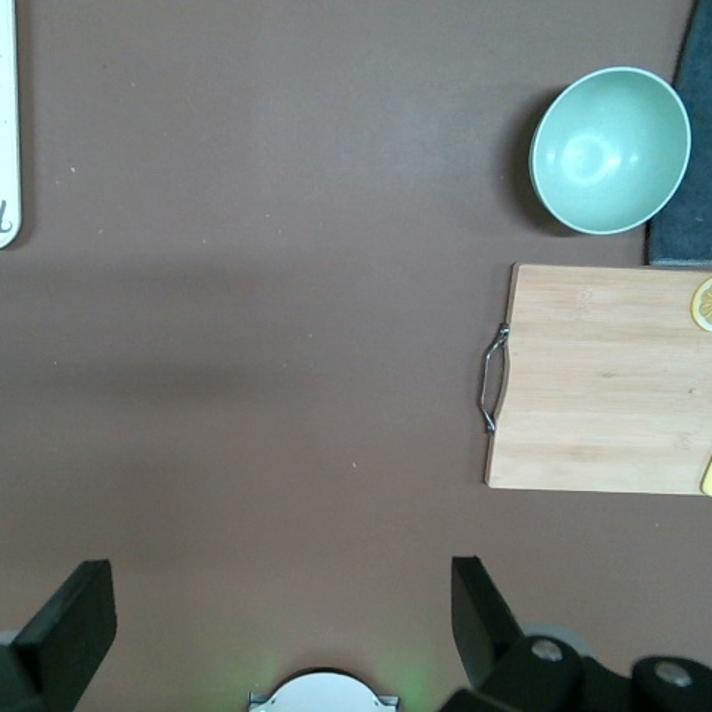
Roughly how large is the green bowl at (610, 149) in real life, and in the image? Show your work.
Physical size ≈ 13.2 cm
Edge pixels: (558, 97), (665, 204)
Size in the image = √((665 - 558)² + (204 - 97)²) = 151 px
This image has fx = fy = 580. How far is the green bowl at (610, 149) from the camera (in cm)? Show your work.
Distance = focal length · physical size / size in the image = 580 · 13.2 / 151 = 50.7 cm
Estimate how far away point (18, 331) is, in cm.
56.7
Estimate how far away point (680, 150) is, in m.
0.486
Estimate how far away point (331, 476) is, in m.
0.613
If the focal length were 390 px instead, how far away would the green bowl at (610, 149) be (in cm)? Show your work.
Distance = focal length · physical size / size in the image = 390 · 13.2 / 151 = 34.1 cm
